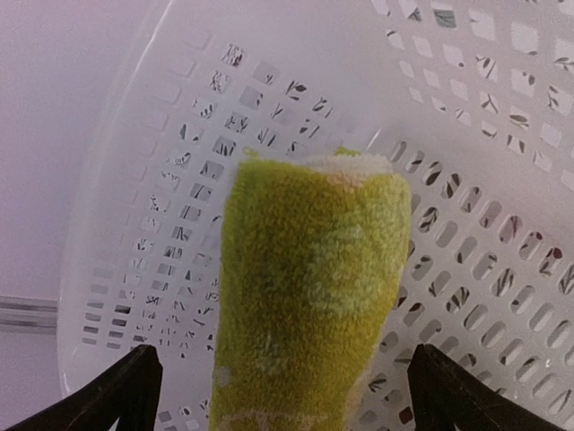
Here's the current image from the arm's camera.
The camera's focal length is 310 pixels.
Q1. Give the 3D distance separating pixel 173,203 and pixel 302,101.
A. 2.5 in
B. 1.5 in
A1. A

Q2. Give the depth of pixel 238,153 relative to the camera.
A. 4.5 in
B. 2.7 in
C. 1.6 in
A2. A

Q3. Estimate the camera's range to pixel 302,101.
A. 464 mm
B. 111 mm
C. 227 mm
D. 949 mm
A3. B

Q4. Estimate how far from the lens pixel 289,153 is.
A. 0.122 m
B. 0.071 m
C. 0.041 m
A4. A

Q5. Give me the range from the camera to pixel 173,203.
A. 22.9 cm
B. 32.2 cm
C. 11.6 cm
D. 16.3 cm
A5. C

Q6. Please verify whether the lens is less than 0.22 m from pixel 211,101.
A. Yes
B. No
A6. A

